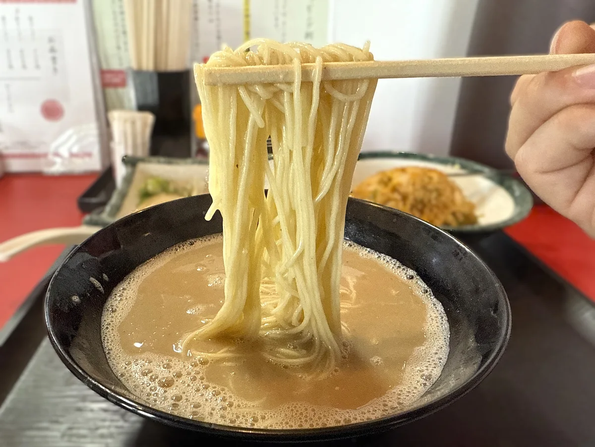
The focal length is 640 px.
What's the z-distance of the green rimmed plate at x=476, y=186 from the camera? Measure in cm. about 53.1 cm
